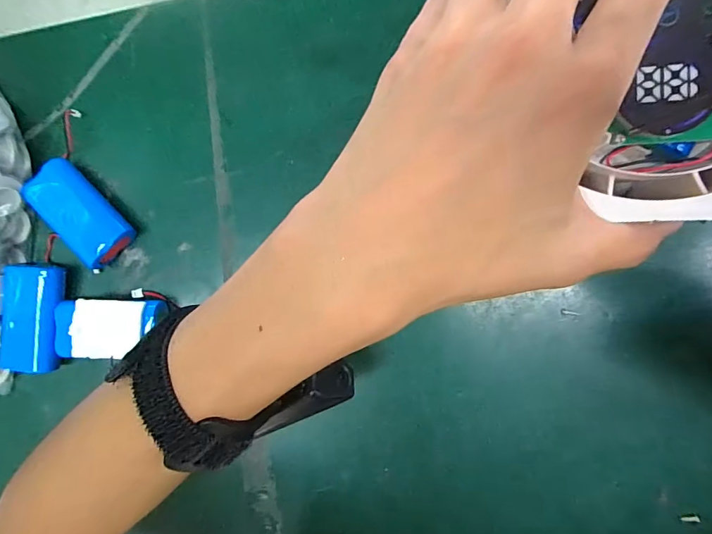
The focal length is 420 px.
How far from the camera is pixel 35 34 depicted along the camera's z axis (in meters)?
0.273

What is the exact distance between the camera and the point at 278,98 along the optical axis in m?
0.261

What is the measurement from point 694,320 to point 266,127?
0.276 m

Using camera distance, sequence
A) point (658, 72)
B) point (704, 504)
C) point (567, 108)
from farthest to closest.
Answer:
point (704, 504), point (658, 72), point (567, 108)

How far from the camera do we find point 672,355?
24.8cm

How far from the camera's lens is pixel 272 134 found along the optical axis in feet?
0.856

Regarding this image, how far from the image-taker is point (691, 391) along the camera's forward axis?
9.69 inches

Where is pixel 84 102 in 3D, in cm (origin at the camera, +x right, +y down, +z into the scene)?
(-17.7, -10.7, 26.8)

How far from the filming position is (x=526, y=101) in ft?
0.400

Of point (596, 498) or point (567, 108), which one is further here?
point (596, 498)

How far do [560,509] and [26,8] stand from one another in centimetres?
46.6

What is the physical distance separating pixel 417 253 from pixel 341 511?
8.41 inches

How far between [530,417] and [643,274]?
0.345ft

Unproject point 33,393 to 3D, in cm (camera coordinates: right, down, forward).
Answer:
(-21.8, 8.5, 27.7)

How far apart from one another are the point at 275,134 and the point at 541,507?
276mm

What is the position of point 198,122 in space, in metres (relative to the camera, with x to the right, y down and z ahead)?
(-0.100, -0.091, 0.263)

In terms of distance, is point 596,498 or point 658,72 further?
point 596,498

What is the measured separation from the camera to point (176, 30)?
0.863 feet

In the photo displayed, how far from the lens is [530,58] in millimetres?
122

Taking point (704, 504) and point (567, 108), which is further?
point (704, 504)

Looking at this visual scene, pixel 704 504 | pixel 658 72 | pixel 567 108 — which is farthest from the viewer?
pixel 704 504

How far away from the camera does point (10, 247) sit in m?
0.268

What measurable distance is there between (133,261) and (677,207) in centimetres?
28.5
